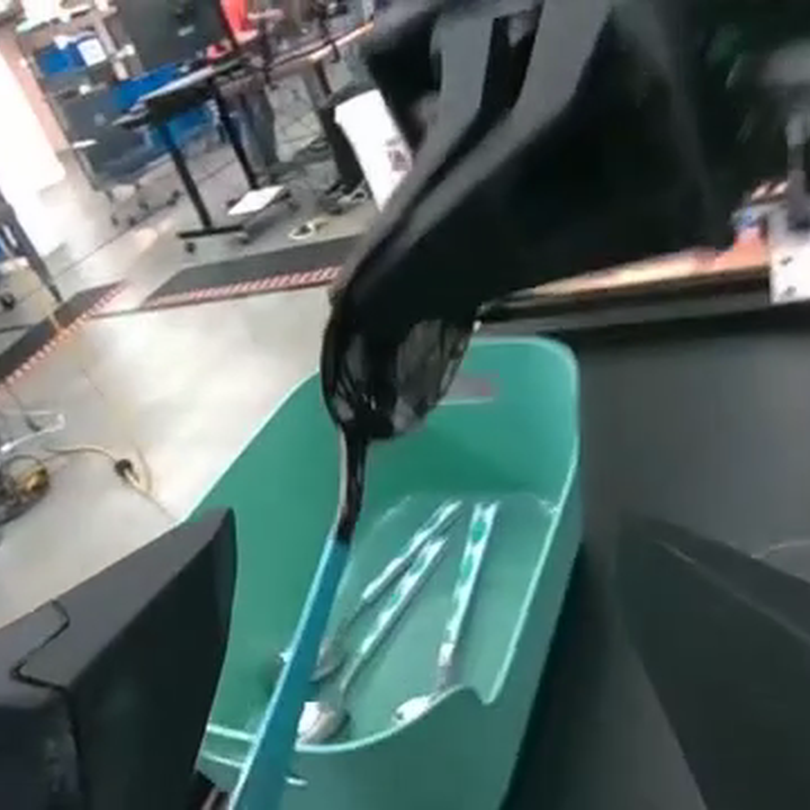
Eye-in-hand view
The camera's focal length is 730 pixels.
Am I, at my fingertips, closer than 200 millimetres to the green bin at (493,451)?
No
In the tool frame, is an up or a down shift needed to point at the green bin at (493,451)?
Down
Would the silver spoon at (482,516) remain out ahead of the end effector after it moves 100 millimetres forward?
Yes
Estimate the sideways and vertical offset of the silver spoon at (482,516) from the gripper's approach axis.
Right: 69 millimetres and down: 178 millimetres
